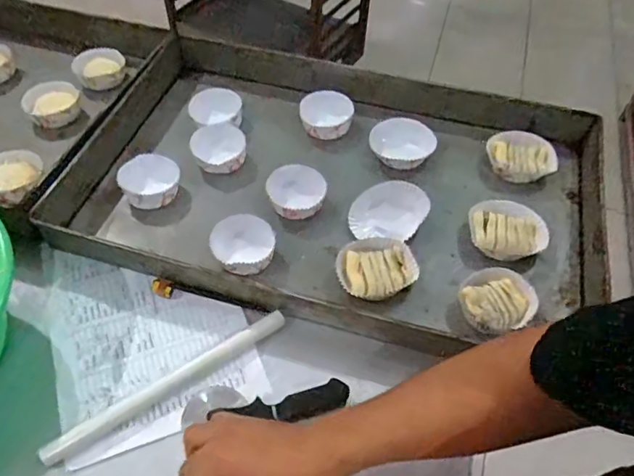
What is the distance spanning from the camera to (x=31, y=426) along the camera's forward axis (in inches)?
20.74

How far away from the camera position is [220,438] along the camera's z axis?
0.438 meters

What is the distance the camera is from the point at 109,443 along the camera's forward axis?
1.702 ft

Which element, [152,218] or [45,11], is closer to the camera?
[152,218]

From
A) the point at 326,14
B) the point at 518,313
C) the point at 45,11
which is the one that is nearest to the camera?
the point at 518,313

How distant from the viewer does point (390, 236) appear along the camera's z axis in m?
0.672

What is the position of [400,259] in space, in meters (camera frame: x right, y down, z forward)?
(0.100, 0.026, 0.632)

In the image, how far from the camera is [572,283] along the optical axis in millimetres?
641

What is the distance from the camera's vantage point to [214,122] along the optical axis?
0.752 m

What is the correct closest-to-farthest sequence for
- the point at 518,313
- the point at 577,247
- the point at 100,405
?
the point at 100,405 < the point at 518,313 < the point at 577,247

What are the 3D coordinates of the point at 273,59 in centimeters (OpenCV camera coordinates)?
(-6.8, -27.5, 80.9)

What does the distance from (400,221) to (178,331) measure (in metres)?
0.306

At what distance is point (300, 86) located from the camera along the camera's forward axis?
81.9 centimetres

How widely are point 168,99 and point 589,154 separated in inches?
23.88

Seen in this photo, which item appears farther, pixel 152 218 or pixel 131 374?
pixel 152 218

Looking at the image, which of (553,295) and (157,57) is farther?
(157,57)

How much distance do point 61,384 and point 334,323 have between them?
0.975ft

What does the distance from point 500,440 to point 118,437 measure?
1.185 ft

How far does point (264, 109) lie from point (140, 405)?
0.458 m

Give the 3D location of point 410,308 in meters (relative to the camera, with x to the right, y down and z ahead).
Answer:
(0.108, 0.081, 0.603)

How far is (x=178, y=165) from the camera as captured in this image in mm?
722

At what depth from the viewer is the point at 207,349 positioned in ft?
1.891

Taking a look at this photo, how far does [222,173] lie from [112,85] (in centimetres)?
24.3
